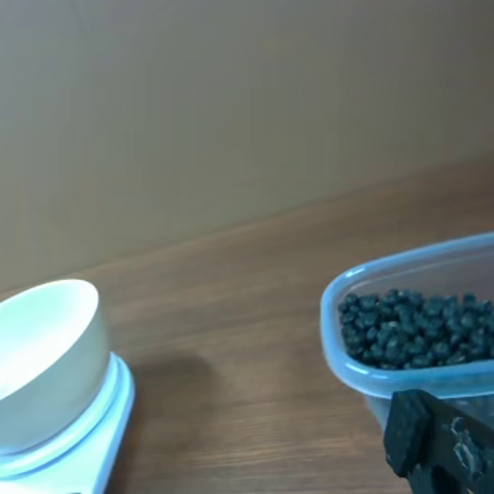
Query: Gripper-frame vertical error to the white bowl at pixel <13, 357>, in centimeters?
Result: 20.2 centimetres down
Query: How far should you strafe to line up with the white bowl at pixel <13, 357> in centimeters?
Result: 16.6 centimetres left
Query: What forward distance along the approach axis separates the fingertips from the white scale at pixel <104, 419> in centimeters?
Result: 18.8 centimetres
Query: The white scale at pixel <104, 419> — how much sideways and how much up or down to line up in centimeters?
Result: 6.4 centimetres left, then 19.6 centimetres down
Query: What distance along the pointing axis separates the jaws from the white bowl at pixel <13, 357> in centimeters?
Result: 26.9 centimetres
